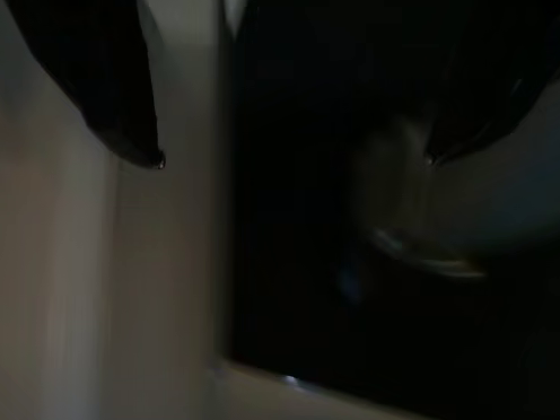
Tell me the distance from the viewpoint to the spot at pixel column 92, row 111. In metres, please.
about 0.078 m
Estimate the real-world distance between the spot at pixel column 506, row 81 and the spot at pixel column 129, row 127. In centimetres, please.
about 6.9 cm
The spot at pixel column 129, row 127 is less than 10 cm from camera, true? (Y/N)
Y
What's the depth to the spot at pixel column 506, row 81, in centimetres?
about 8.1 cm
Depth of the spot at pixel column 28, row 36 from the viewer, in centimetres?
about 6.6 cm
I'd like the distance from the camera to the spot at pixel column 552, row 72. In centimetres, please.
about 7.9 cm
